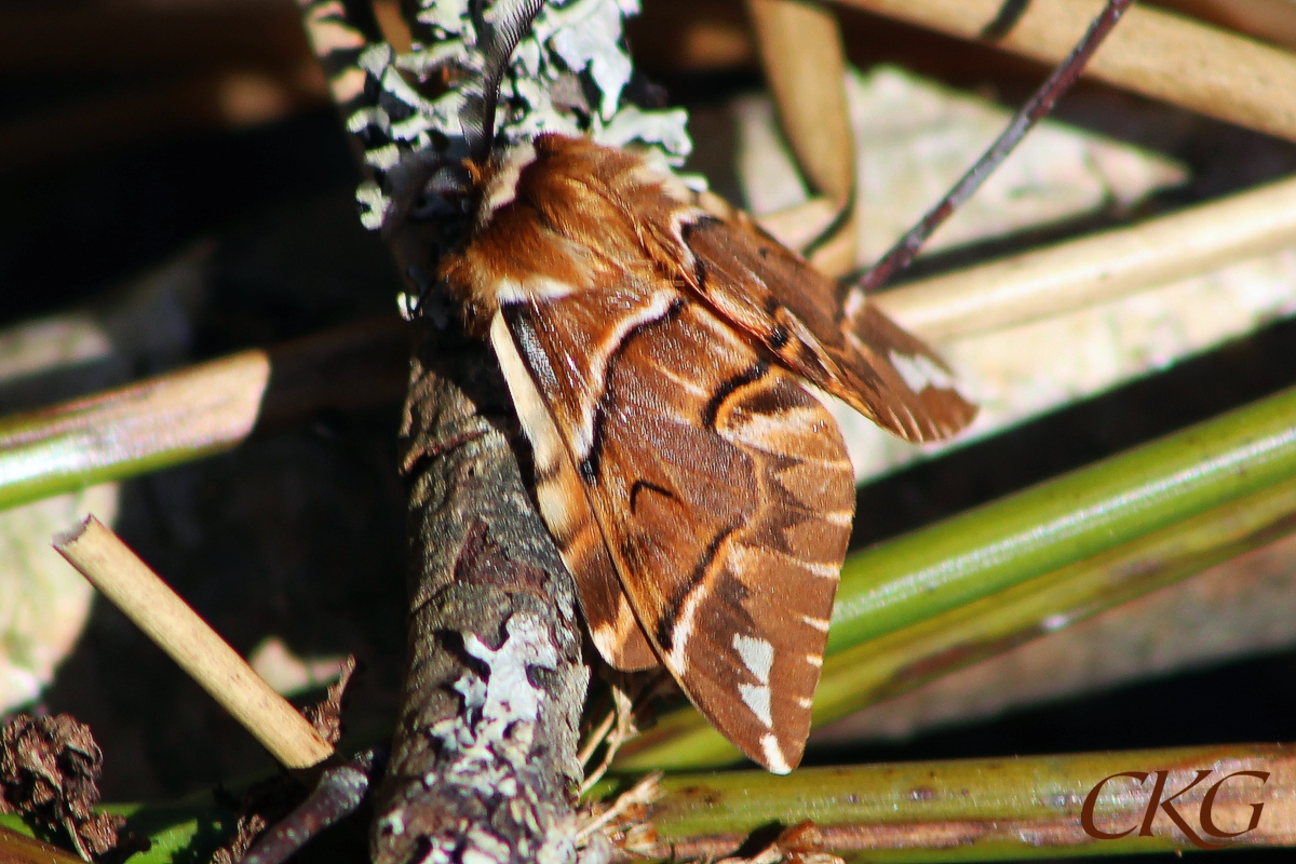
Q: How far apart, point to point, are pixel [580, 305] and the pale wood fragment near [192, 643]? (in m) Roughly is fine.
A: 0.03m
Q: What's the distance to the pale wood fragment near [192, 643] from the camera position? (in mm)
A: 71mm
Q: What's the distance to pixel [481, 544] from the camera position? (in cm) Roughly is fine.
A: 7cm
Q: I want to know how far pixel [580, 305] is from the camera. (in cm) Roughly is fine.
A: 8cm
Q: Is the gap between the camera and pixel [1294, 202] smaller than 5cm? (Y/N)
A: N
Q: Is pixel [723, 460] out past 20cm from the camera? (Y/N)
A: N
